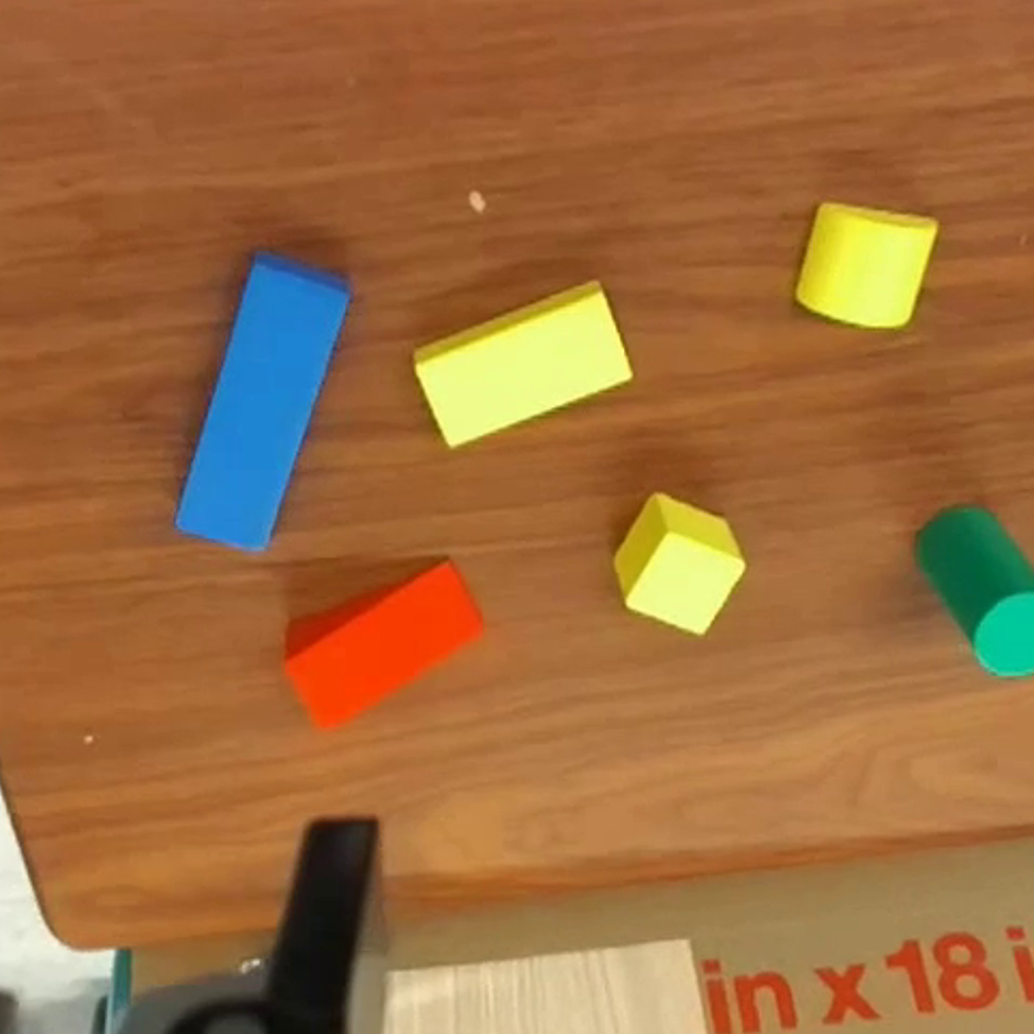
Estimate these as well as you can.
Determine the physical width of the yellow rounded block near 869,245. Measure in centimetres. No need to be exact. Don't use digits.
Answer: four centimetres
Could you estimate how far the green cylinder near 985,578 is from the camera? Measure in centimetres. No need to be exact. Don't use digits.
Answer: fifty centimetres
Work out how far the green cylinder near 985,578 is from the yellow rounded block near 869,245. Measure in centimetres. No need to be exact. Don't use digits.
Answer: eleven centimetres
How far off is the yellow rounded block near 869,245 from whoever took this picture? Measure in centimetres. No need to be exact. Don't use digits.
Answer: forty-seven centimetres
